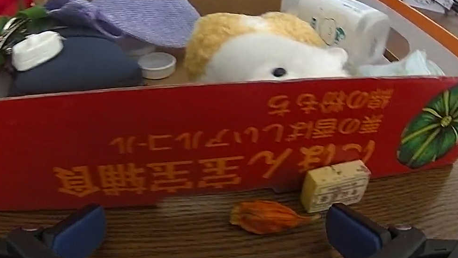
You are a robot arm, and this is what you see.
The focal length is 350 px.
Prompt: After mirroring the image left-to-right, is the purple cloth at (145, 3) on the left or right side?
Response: right

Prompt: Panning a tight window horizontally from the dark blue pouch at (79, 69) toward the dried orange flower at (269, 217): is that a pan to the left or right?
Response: right

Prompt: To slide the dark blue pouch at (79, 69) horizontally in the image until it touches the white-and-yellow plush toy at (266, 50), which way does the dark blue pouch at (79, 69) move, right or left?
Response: right

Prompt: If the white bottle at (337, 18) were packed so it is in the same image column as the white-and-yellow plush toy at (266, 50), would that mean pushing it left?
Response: yes

